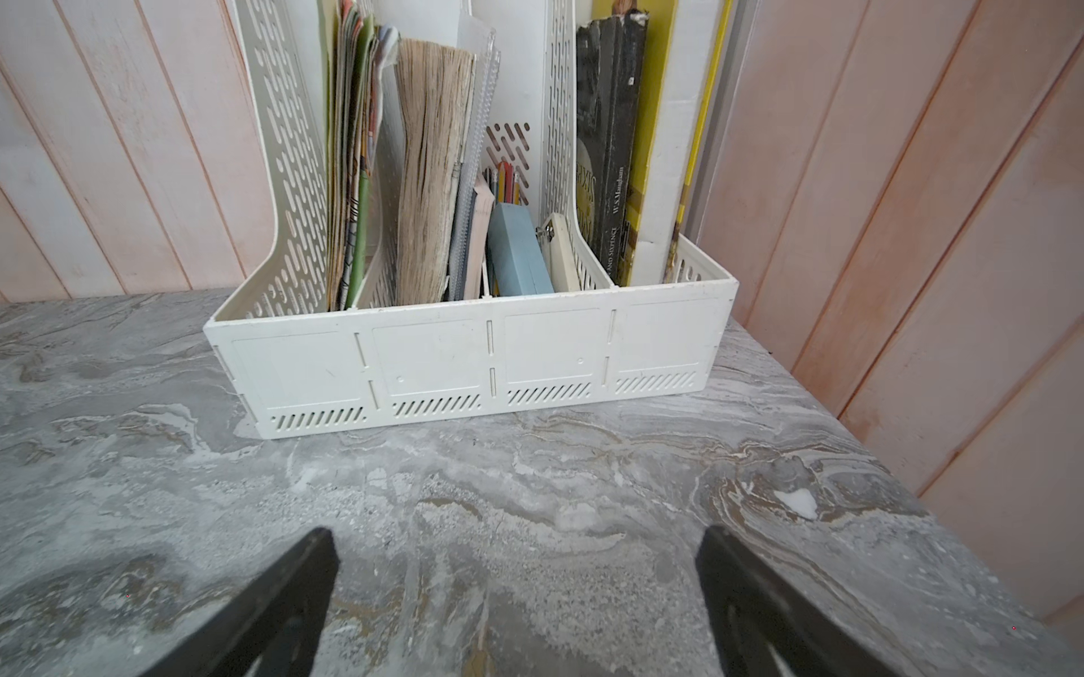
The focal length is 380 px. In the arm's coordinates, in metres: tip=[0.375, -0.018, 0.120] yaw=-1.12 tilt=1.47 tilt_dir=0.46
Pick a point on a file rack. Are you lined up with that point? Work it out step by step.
File rack: pixel (469, 365)
Going straight down, the gripper lands: below the picture
Offset right in the picture: about -0.038 m
Offset up in the picture: about 0.145 m
Picture right, in the arm's axes = (cos(yaw), sin(yaw)) = (cos(-1.12), sin(-1.12)) = (0.436, -0.900)
Picture up, in the arm's axes = (-sin(yaw), cos(yaw)) = (0.900, 0.436)
Move = offset right * picture right + offset up * picture up = -0.038 * (0.436, -0.900) + 0.145 * (0.900, 0.436) = (0.114, 0.097) m
Goal = tip + move = (0.375, -0.018) + (0.114, 0.097) = (0.489, 0.079) m
Length of the move = sqrt(0.114^2 + 0.097^2) = 0.150 m
Lined up (within 0.02 m)? 0.150 >= 0.02, so no
